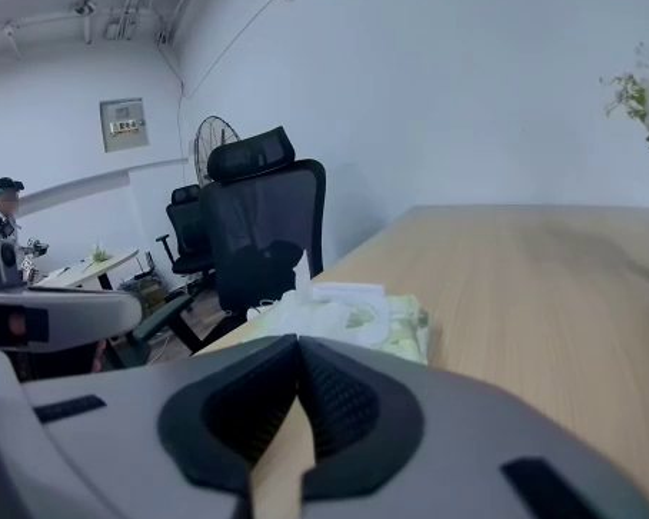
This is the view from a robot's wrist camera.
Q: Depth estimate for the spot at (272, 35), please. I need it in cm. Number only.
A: 86.7
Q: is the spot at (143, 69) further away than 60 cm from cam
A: Yes.
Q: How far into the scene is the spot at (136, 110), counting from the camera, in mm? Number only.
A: 1437
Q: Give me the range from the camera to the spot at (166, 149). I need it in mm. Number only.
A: 1793
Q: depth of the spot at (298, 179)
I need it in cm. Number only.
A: 71.8
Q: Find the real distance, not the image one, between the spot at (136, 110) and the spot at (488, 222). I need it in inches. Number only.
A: 115.0
